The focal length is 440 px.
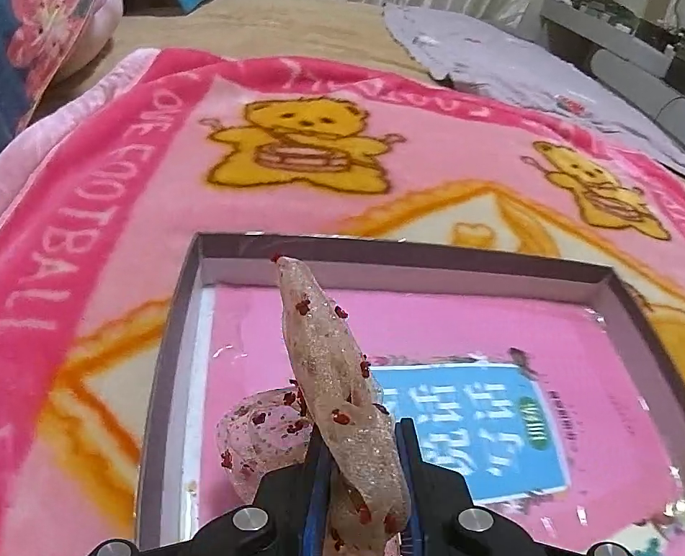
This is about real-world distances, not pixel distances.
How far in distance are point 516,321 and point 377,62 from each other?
624mm

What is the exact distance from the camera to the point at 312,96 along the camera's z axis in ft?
1.700

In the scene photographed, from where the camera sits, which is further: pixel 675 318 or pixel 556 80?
pixel 556 80

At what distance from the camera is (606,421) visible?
0.235 metres

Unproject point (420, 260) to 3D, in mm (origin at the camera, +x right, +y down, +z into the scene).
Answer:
(49, -12, 281)

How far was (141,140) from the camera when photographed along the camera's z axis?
1.282 feet

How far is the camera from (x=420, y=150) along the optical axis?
0.459 metres

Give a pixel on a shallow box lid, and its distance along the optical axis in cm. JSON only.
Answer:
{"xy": [613, 387], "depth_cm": 25.9}

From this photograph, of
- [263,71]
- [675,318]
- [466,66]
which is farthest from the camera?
[466,66]

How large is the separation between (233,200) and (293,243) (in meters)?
0.103

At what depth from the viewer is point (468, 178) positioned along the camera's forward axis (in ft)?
1.429

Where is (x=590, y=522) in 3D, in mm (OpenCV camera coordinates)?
(132, 127, 182)

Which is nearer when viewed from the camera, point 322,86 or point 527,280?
point 527,280

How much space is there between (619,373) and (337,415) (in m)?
0.266

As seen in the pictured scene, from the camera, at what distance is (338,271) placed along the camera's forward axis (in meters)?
0.276

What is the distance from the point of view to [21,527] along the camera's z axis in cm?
14.0

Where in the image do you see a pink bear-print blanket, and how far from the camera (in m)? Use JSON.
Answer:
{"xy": [73, 195], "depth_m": 0.316}

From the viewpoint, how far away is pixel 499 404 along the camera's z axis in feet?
0.754

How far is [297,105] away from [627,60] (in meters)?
2.154
